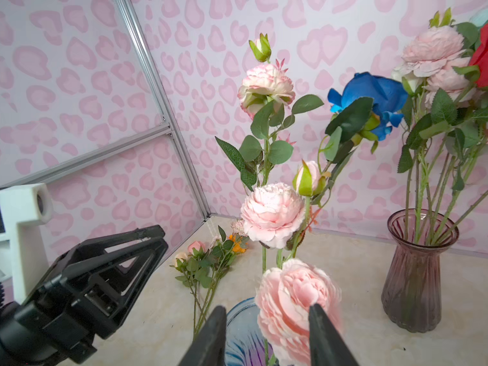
(1) If the camera image is displayed rotated a half-turn, which side, left or right, would the vase at (412, 288) be on relative to the pink rose at (272, 207)?
Solution: left
(2) If you're looking at the pink rose at (272, 207) in the image and want to look at the vase at (412, 288) next, which way do you shift your gaze, left or right?
Solution: right
